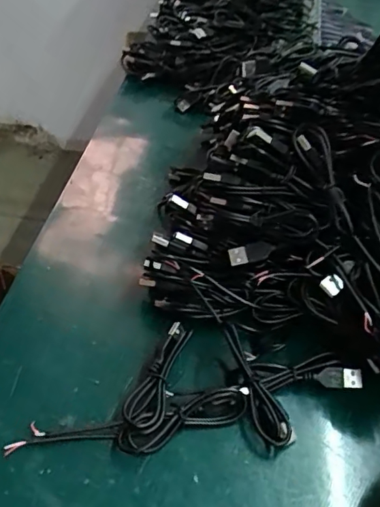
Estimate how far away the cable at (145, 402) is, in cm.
29.7
